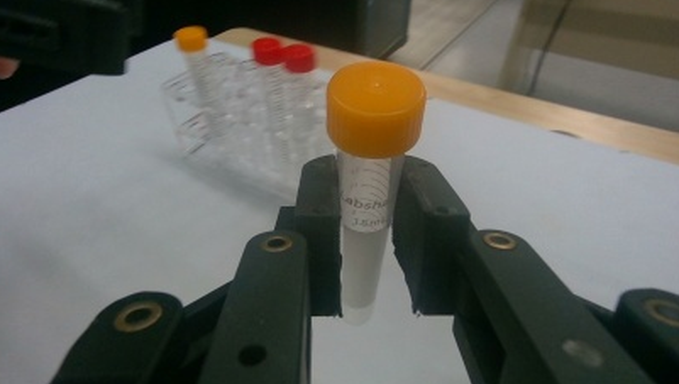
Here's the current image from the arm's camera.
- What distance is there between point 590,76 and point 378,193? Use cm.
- 236.8 cm
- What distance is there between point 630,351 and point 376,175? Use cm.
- 5.3 cm
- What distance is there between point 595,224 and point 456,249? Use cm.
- 27.7 cm
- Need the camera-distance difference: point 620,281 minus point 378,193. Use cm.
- 16.6 cm
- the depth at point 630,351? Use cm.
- 5.8 cm
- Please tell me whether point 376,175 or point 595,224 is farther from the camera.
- Point 595,224
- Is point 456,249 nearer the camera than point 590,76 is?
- Yes
